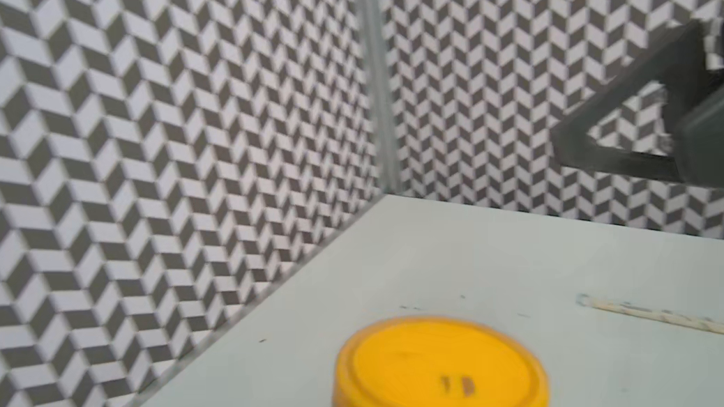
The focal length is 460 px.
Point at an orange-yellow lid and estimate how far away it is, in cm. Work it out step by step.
Position in the image: (443, 386)
Edge pixels: (336, 368), (547, 403)
Apparent size = √((547 - 336)² + (403 - 368)²) = 214 px
Real size ≈ 3.2 cm
Depth = focal length · real size / apparent size = 460 · 3.2 / 214 = 6.9 cm
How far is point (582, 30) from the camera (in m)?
0.602
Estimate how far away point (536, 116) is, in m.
0.674
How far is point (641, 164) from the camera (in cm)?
19.1
